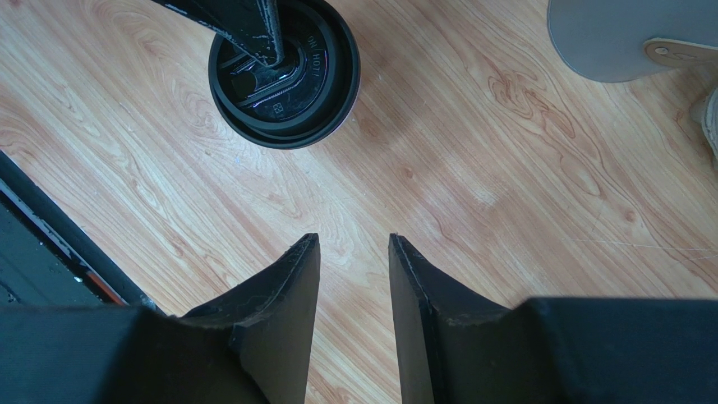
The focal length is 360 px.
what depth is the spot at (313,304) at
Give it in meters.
0.135
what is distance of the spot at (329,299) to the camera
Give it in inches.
12.9
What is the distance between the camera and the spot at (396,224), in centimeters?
31.2
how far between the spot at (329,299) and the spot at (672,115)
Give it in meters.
0.315
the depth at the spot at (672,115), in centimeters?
27.8
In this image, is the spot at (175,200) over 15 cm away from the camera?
yes
